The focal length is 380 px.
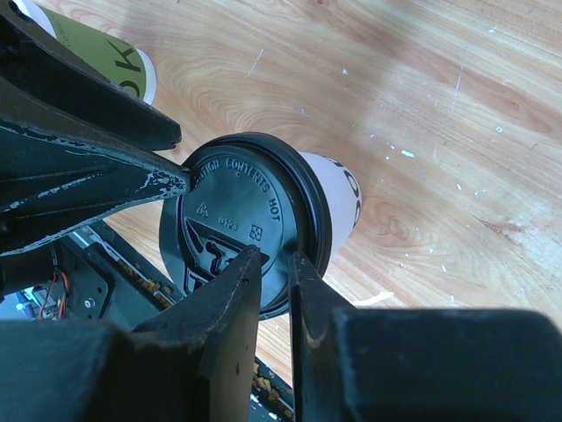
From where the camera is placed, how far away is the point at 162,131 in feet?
0.615

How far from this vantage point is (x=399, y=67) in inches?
9.41

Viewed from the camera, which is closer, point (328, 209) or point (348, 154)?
point (328, 209)

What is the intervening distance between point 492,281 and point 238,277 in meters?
0.194

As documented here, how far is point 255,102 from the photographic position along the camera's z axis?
0.950 ft

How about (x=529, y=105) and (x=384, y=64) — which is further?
(x=384, y=64)

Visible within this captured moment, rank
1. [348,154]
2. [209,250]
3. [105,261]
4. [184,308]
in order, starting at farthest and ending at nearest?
[105,261]
[348,154]
[209,250]
[184,308]

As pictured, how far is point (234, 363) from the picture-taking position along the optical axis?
9.0 centimetres

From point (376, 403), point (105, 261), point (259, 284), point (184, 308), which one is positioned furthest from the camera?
point (105, 261)

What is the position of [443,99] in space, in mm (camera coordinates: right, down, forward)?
(101, -69, 230)

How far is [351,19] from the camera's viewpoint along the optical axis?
24.8 centimetres

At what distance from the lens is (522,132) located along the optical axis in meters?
0.215

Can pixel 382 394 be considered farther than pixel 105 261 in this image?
No

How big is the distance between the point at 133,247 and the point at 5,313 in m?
0.241

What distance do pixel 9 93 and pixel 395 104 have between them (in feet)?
0.676

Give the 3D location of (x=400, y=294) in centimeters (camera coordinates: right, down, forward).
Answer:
(8.4, 5.9, 26.3)

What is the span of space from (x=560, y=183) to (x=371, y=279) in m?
0.129

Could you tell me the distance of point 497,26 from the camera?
0.695ft

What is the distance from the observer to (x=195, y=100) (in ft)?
1.030

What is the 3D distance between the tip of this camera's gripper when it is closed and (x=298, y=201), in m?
0.024

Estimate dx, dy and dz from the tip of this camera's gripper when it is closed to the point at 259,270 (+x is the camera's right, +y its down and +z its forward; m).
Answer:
(-0.005, 0.006, -0.003)

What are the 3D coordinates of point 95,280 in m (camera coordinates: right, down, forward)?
(-0.195, 0.073, 0.398)

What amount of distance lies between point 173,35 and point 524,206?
0.954ft

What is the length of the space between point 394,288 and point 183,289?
152 mm

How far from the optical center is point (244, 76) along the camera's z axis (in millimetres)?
290

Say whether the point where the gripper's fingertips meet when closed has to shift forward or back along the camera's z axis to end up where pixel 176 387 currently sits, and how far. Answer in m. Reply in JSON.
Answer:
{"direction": "back", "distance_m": 0.096}

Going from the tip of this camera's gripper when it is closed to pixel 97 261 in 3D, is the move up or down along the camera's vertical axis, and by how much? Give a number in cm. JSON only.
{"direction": "down", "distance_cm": 3.6}
